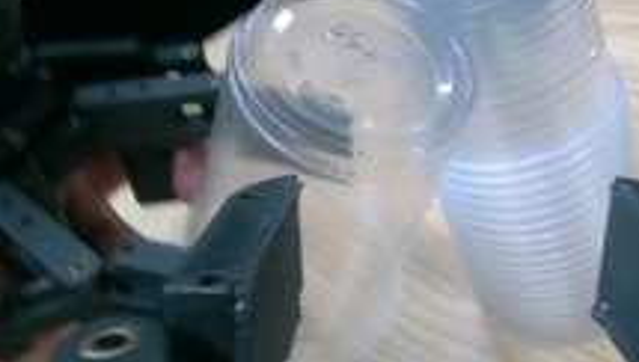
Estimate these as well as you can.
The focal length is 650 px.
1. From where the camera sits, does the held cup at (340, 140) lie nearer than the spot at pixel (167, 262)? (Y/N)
Y
